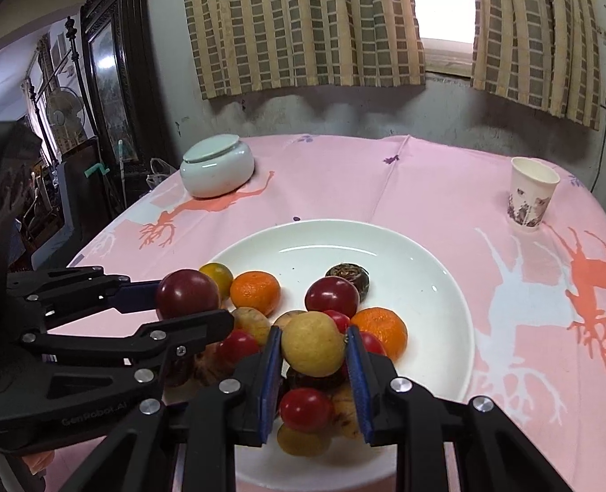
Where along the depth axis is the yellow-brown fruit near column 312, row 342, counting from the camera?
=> 10.2cm.
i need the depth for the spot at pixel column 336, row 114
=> 97.1cm.
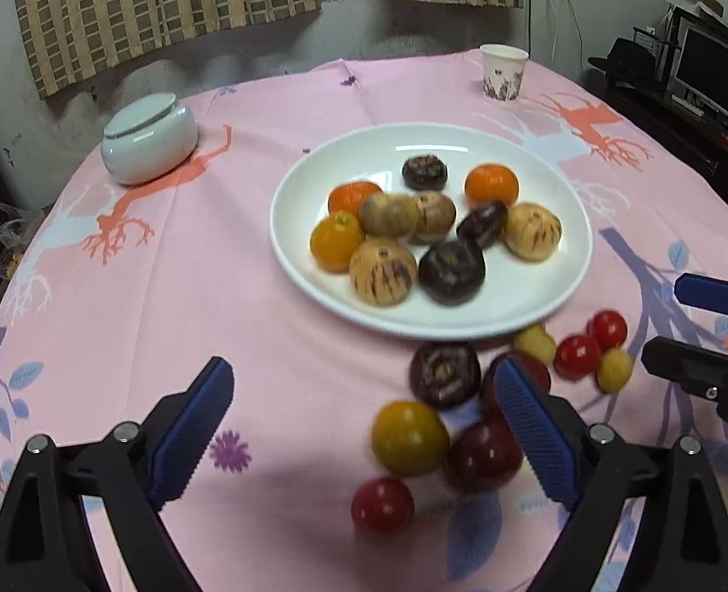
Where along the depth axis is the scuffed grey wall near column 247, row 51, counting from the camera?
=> 81.6cm.
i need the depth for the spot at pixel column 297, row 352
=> 22.3cm.
